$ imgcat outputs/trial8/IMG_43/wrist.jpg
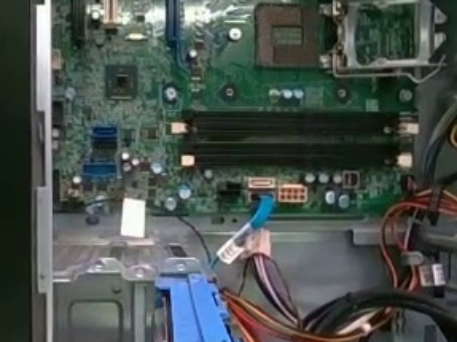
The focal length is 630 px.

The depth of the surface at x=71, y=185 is 15.8 inches.
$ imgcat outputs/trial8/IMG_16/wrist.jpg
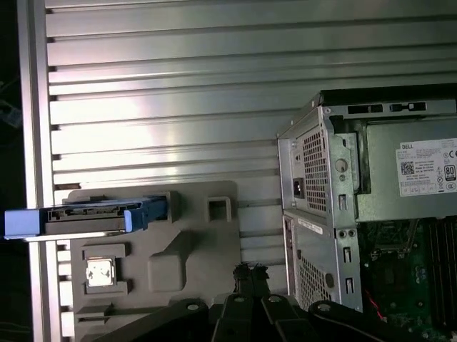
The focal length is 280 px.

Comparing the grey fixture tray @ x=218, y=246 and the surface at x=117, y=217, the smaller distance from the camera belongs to the surface at x=117, y=217.
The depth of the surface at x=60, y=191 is 14.5 inches.
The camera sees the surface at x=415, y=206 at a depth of 8.6 inches.
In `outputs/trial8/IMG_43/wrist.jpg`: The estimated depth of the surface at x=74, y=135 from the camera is 15.9 inches.
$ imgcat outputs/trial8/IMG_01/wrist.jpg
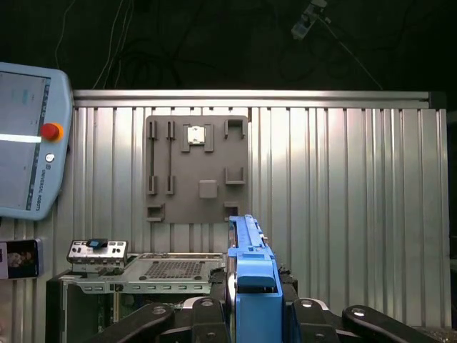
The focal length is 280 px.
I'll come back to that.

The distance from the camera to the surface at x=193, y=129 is 22.1 inches.
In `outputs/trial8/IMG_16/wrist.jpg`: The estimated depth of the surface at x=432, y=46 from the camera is 15.3 inches.
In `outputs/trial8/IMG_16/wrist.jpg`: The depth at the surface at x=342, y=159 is 8.1 inches.
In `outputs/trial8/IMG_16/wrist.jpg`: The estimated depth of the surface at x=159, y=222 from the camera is 14.3 inches.
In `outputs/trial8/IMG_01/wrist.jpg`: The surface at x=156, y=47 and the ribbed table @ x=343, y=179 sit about 47.2 inches from each other.
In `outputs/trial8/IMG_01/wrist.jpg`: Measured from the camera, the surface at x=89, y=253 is 17.3 inches away.
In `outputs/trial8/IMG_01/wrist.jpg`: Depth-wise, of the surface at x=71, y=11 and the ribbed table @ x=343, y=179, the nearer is the ribbed table @ x=343, y=179.
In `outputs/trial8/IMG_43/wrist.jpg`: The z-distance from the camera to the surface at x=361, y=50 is 16.9 inches.
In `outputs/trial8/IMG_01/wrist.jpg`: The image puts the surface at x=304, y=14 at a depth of 55.6 inches.
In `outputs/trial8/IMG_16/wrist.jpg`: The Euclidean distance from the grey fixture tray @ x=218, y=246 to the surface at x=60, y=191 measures 8.6 inches.
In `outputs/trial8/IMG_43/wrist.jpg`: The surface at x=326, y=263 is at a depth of 17.3 inches.
